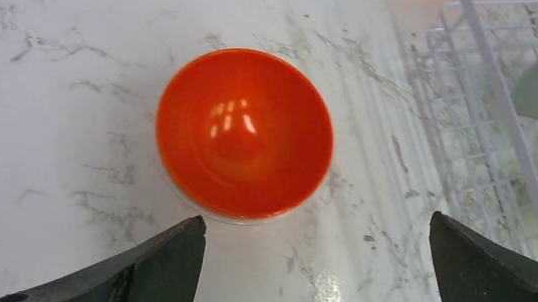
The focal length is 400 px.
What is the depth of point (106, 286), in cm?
8.4
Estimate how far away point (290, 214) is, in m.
0.318
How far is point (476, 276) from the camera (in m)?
0.104
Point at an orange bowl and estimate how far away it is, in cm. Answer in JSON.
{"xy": [245, 129], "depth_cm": 29.5}
